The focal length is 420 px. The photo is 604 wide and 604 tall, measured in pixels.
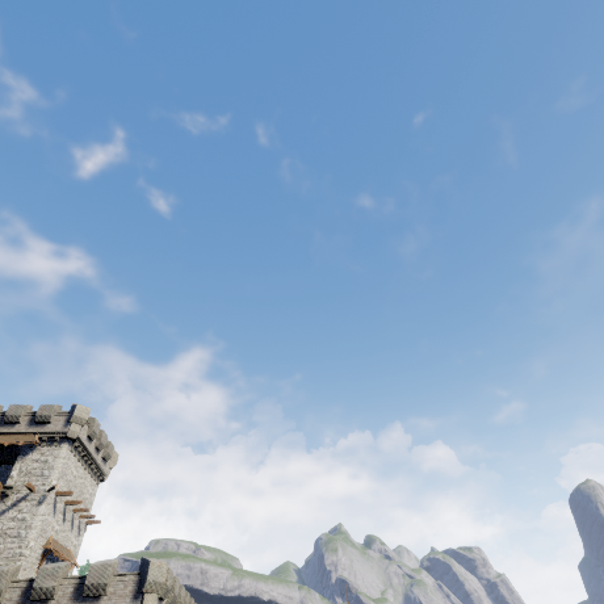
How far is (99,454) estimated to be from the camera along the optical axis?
45.8m

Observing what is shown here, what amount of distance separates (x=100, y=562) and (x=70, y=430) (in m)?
15.6

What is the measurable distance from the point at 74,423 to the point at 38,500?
7008 mm

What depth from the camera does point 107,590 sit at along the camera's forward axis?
88.2 ft

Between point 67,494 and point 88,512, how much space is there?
829 cm

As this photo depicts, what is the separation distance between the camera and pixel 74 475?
4143 centimetres

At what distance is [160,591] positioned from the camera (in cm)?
2745

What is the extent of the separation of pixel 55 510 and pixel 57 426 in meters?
7.37

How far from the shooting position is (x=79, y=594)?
88.6 ft

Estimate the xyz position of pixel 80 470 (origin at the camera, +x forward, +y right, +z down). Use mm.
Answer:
(42756, -21330, 17016)

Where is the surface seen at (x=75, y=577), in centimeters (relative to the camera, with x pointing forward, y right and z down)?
(2771, -1450, 1817)

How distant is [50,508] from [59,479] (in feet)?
8.03

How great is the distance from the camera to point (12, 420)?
40838 millimetres

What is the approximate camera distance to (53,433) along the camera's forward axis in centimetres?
4049

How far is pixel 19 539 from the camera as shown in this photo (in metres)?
34.4

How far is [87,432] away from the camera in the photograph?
42993mm

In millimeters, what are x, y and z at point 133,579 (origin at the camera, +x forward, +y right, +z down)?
(27502, -10862, 18485)
